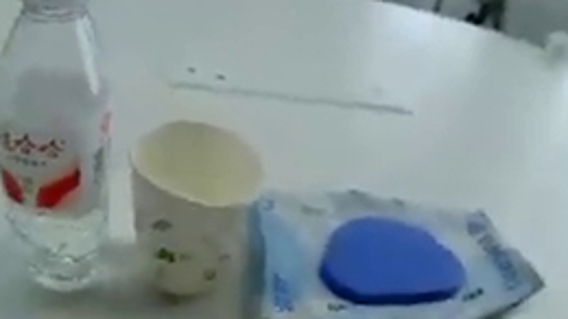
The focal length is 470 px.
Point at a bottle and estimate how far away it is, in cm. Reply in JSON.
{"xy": [46, 71], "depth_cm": 17.4}
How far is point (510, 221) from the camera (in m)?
0.392
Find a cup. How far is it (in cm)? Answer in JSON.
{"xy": [197, 178], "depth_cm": 23.9}
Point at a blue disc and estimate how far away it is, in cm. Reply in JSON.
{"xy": [381, 261], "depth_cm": 29.8}
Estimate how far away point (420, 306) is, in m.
0.280
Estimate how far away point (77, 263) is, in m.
0.233
